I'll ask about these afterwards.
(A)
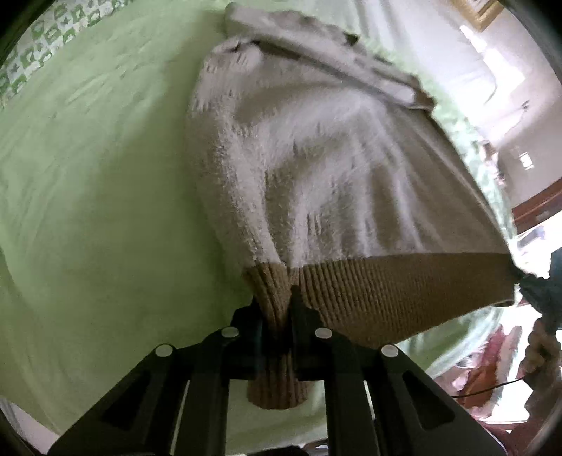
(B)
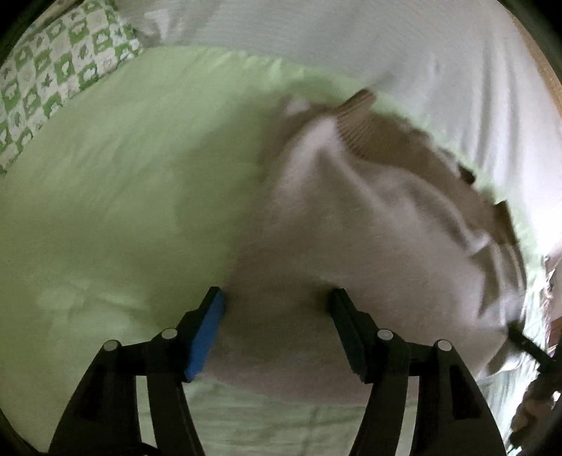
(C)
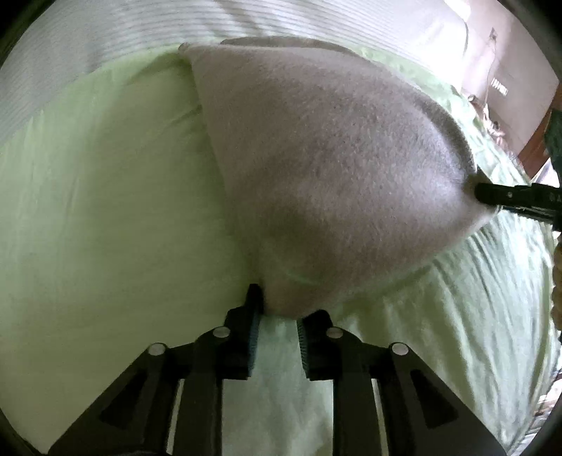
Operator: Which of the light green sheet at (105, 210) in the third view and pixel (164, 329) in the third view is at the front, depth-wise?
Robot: pixel (164, 329) in the third view
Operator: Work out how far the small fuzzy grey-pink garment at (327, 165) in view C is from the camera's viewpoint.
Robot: roughly 104mm
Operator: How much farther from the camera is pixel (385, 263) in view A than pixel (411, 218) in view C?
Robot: 58mm
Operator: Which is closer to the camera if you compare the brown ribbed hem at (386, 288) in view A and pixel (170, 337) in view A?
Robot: pixel (170, 337) in view A
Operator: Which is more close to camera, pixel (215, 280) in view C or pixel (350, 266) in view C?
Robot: pixel (350, 266) in view C
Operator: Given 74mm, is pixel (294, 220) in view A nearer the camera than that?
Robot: no
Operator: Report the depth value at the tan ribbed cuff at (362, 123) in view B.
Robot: roughly 187mm
